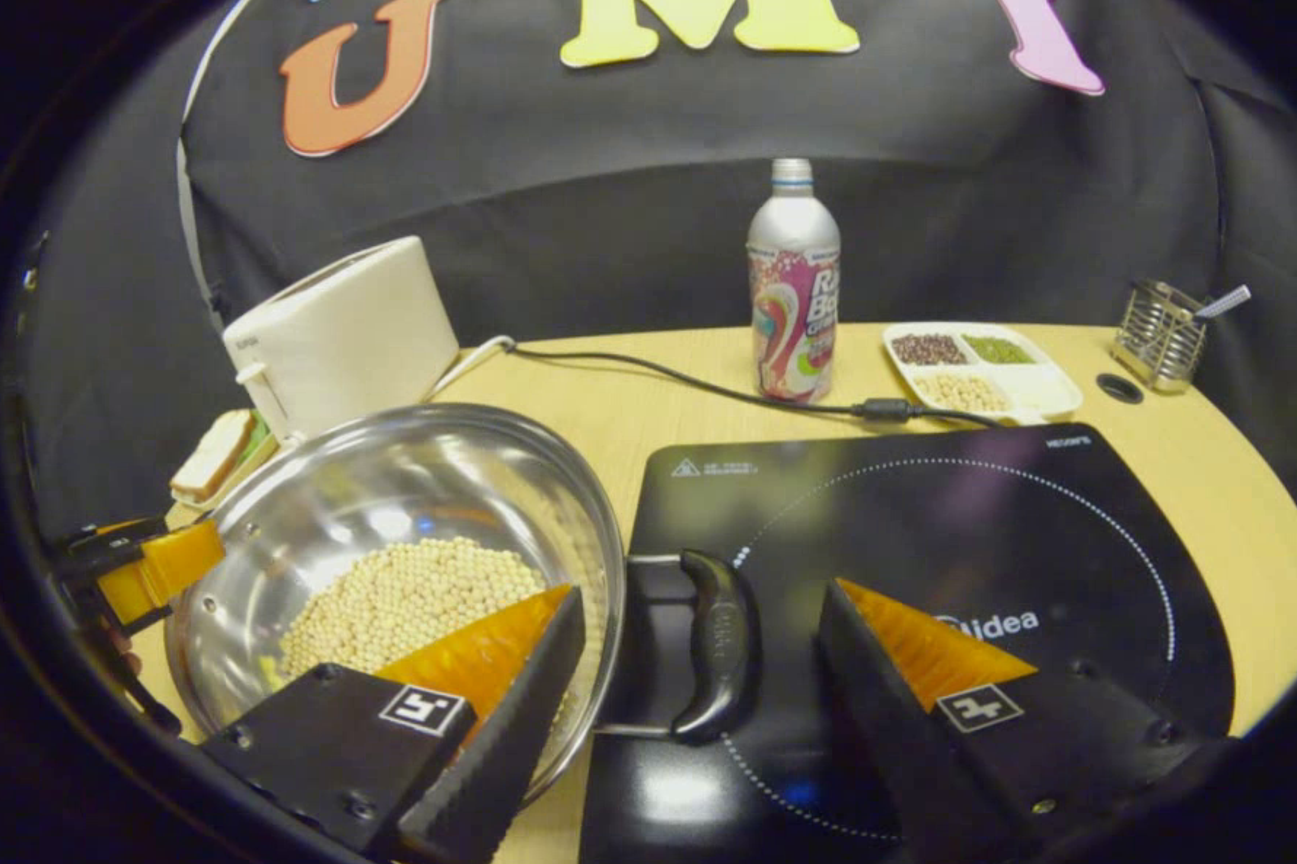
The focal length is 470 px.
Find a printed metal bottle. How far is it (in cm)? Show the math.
Position in the image: (794, 280)
Opposite edges: (749, 281), (840, 281)
Span in pixels = 840 - 749 = 91 px
True span ≈ 6.2 cm
Depth = focal length × true span / span in pixels = 470 × 6.2 / 91 = 32.0 cm
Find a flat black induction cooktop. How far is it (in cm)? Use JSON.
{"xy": [926, 520], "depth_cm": 18.1}
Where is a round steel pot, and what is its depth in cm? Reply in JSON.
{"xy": [400, 520], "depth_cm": 23.2}
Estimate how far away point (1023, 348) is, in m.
0.367
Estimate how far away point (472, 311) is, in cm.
57.7
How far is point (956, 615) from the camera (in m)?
0.139
